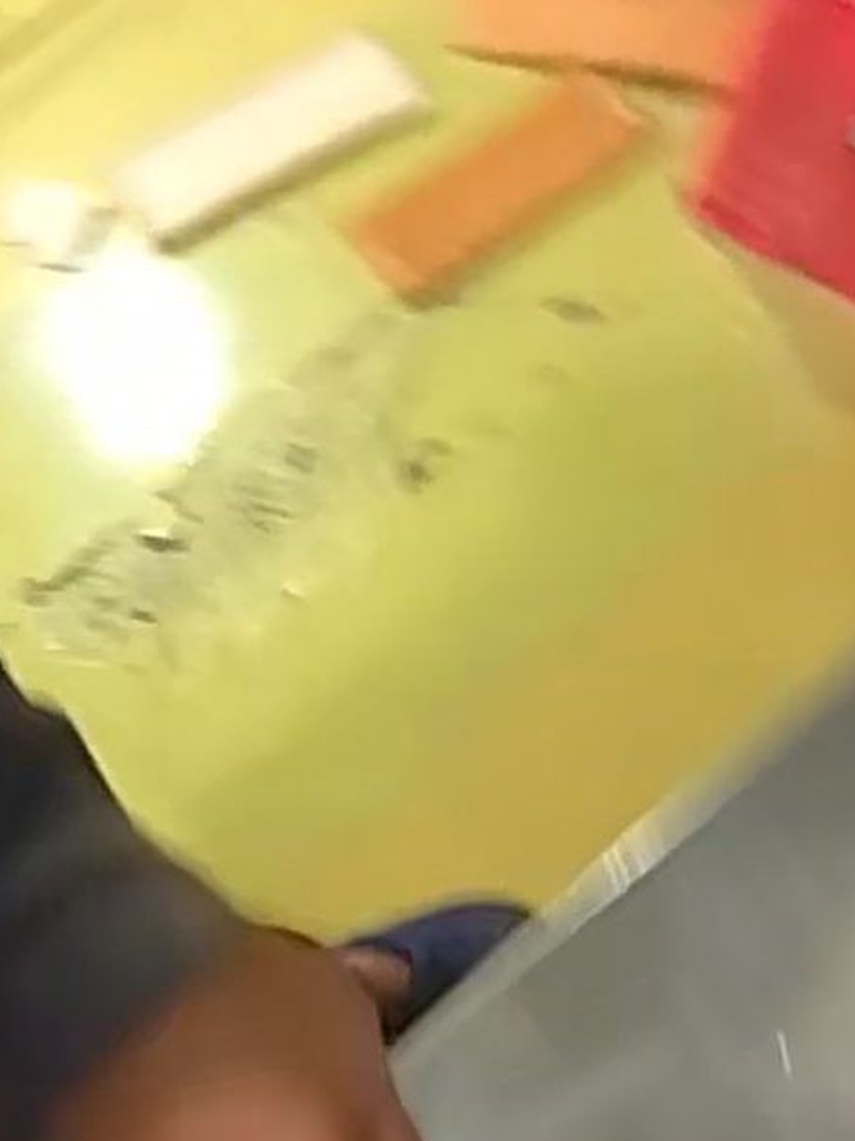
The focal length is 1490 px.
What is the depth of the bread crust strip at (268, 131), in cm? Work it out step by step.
Edge pixels: (124, 219), (403, 64)
Physical size ≈ 38.0 cm
Size in pixels = sqrt((403 - 124)^2 + (219 - 64)^2) = 319 px
Distance from the camera = focal length * physical size / size in pixels = 1490 * 38.0 / 319 = 177.5 cm
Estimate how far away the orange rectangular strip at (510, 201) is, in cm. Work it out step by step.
Edge pixels: (372, 272), (622, 98)
Physical size ≈ 35.7 cm
Size in pixels = sqrt((622 - 372)^2 + (272 - 98)^2) = 305 px
Distance from the camera = focal length * physical size / size in pixels = 1490 * 35.7 / 305 = 174.4 cm
